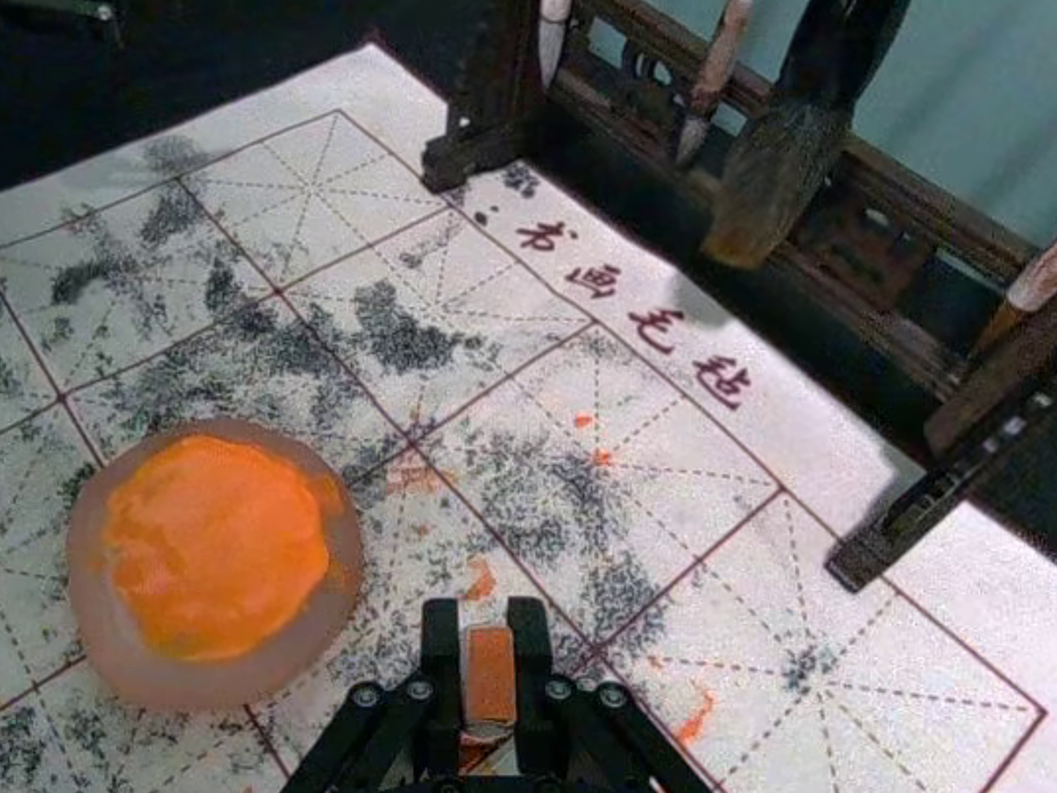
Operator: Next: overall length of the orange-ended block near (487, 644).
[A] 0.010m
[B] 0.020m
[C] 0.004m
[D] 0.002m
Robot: [B] 0.020m
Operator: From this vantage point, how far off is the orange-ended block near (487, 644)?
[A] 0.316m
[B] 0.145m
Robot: [B] 0.145m
